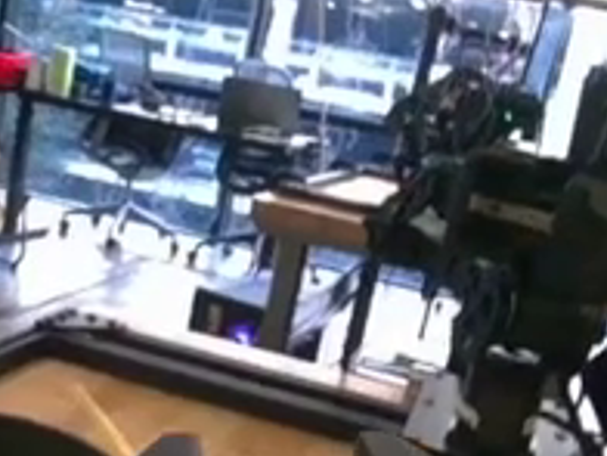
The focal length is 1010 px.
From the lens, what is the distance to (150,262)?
15.372ft

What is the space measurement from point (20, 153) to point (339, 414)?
411.3 cm

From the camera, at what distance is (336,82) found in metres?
4.801

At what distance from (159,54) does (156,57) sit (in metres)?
0.022

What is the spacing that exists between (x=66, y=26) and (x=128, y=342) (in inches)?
174.14

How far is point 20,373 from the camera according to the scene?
0.763 meters

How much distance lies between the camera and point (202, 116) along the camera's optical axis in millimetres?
4666

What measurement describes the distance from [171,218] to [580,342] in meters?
4.060

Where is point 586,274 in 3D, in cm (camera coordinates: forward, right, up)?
(57.1, 15.3, -2.7)

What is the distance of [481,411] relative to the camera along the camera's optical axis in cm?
74.7

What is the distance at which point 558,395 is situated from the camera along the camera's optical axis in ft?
2.499

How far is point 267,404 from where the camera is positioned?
0.790m

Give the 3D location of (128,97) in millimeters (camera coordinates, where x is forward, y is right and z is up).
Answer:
(4705, -831, 603)

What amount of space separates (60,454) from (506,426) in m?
0.375

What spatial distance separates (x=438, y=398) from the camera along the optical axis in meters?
0.821

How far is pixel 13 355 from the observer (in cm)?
76.8

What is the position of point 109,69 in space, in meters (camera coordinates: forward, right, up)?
(4.720, -0.921, 0.737)
